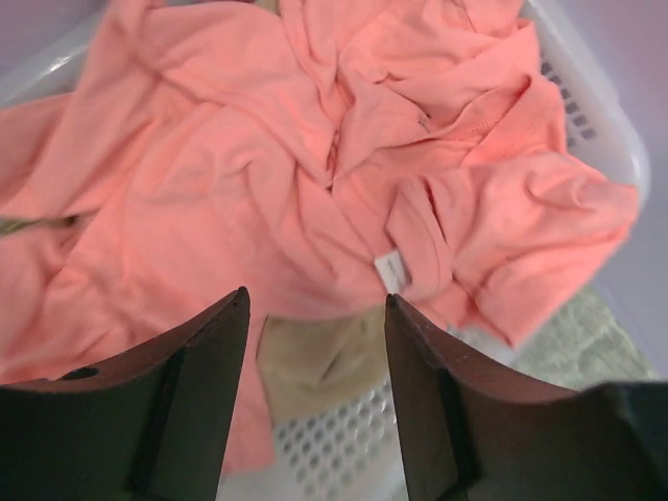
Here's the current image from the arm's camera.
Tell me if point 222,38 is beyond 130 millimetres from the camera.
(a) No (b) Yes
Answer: b
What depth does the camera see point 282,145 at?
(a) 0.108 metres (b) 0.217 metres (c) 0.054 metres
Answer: b
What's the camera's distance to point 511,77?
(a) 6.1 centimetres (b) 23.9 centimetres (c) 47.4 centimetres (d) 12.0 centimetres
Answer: b
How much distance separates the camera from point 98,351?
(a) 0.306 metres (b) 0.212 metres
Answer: b
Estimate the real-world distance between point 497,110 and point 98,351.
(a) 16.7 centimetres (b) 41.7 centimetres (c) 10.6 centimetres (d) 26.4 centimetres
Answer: d
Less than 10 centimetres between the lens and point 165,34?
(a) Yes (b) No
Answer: b
